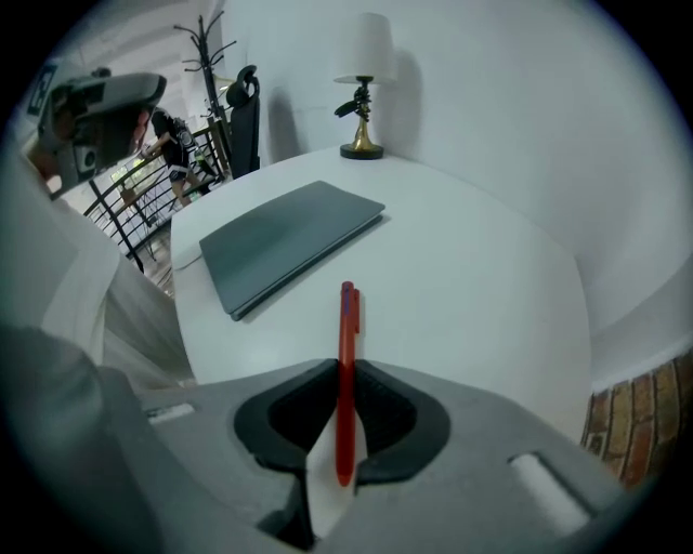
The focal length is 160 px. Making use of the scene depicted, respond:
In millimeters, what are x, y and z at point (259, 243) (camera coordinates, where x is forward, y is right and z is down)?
(181, -105, -39)

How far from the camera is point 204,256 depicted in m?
0.171

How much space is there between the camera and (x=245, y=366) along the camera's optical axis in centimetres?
11.2

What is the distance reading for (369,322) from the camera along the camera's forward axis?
139 millimetres

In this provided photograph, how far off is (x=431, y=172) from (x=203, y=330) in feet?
1.817

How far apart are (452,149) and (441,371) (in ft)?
1.656

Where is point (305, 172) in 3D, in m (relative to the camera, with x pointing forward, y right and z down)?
(0.352, -0.099, -0.251)

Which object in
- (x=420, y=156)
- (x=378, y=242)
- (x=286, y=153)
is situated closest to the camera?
(x=378, y=242)

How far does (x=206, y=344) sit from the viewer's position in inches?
4.69

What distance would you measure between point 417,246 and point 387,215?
72 millimetres

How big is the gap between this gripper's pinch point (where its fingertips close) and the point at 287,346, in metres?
0.046

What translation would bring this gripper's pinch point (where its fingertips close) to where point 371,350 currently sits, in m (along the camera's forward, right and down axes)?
(0.018, 0.027, 0.007)

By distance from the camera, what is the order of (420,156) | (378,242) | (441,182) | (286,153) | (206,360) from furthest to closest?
(286,153), (420,156), (441,182), (378,242), (206,360)

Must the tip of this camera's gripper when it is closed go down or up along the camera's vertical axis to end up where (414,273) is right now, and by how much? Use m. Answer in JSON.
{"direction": "up", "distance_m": 0.056}

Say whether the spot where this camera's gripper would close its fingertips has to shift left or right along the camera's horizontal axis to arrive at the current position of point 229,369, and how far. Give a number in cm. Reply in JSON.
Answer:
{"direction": "left", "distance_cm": 9.2}

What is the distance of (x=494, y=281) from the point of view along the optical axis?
16.5 cm

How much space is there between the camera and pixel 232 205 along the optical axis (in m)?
0.272

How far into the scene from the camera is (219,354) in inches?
4.54

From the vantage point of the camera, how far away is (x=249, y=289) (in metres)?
0.143

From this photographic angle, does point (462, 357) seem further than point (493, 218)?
No

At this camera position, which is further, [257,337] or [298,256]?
[298,256]

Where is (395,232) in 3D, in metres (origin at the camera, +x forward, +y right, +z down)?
(0.211, 0.066, -0.059)

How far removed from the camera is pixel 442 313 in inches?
5.67

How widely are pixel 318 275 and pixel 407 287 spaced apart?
0.302 ft

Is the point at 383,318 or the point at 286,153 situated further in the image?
the point at 286,153

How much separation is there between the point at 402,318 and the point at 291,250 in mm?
133

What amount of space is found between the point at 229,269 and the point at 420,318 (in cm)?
20.3
